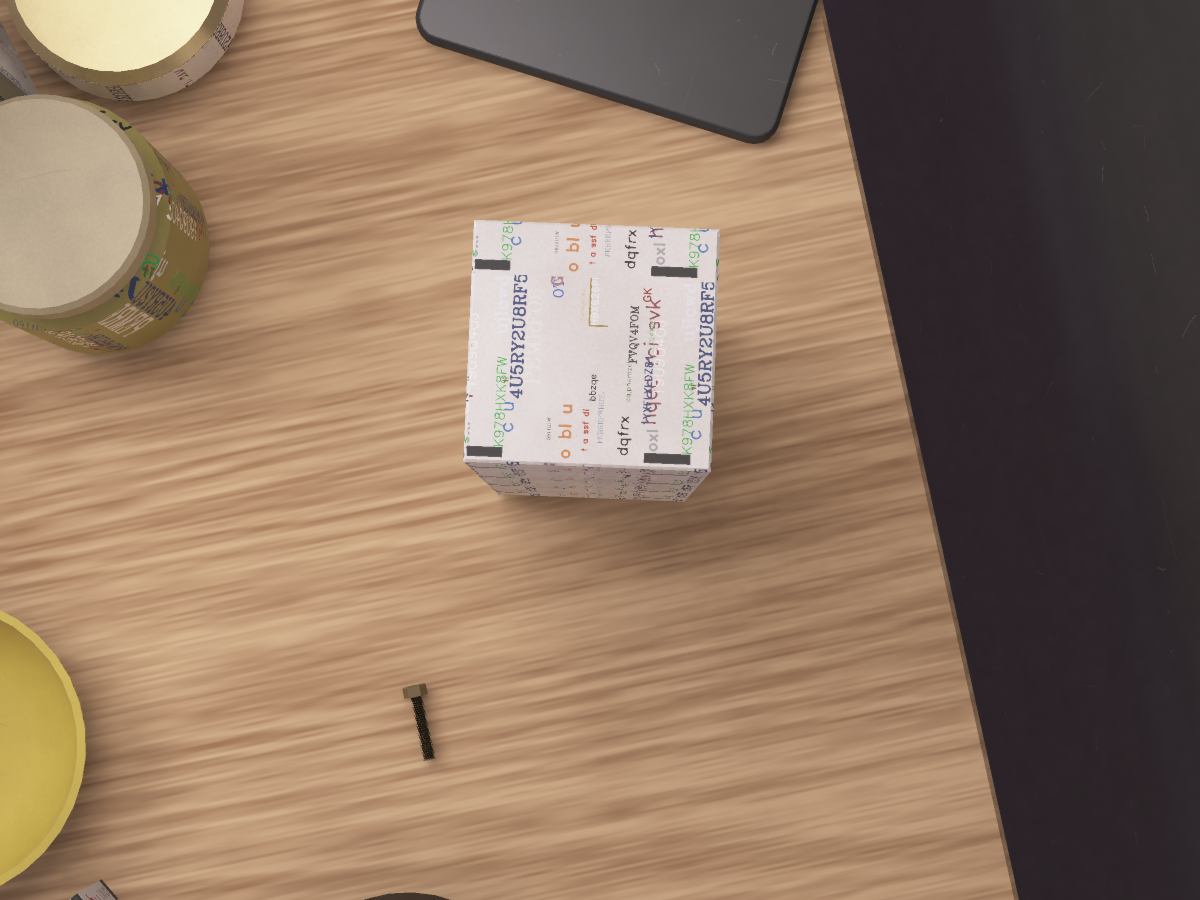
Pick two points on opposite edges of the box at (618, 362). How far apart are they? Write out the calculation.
Actual span ≈ 6.9 cm
Endpoints: (468, 356), (714, 366)
Apparent span = √((714 − 468)² + (366 − 356)²) = 246 px
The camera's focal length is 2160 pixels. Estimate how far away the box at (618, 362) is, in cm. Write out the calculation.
Distance from the camera = focal length × actual span ÷ apparent span = 2160 × 6.9 ÷ 246 = 60.6 cm
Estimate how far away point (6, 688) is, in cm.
80.4
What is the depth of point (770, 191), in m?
0.82
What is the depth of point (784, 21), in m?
0.82
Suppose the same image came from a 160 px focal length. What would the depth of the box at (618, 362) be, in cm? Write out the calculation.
Distance from the camera = focal length × actual span ÷ apparent span = 160 × 6.9 ÷ 246 = 4.5 cm
